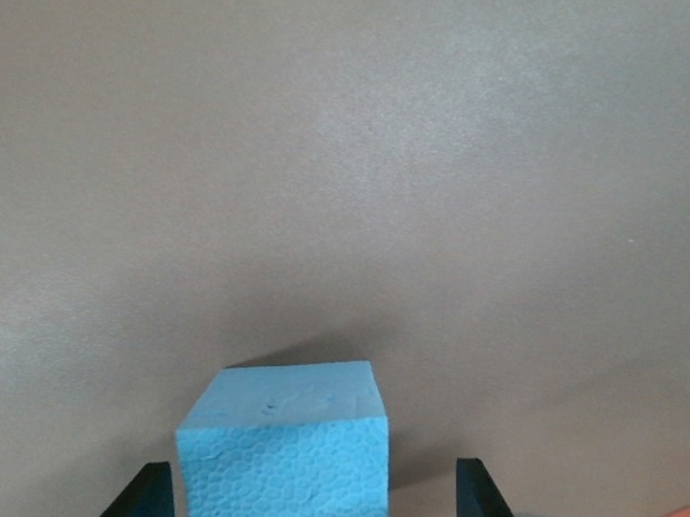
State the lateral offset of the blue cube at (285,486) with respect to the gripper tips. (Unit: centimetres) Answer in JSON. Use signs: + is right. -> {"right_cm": -0.7}
